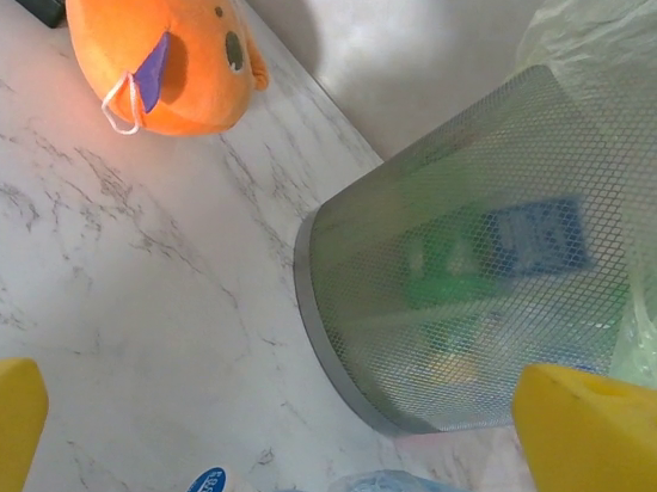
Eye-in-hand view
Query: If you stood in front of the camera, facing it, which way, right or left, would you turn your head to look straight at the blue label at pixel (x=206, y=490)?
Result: right
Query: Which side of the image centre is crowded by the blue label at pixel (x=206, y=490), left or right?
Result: left
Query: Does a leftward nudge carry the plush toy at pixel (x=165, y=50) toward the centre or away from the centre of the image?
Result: away from the centre
